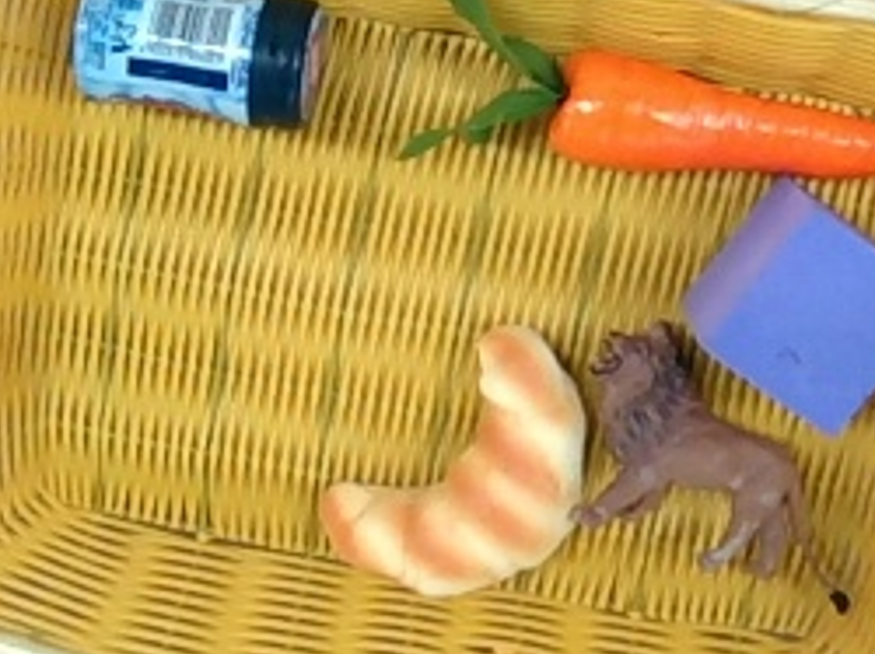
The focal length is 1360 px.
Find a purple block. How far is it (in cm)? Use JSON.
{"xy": [803, 306], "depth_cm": 46.2}
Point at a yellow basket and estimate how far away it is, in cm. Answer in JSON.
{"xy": [180, 323], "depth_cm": 53.4}
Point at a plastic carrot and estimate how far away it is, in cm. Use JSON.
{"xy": [624, 113], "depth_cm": 47.6}
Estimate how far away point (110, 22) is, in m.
0.46
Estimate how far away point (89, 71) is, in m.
0.46
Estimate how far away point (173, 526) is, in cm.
55.4
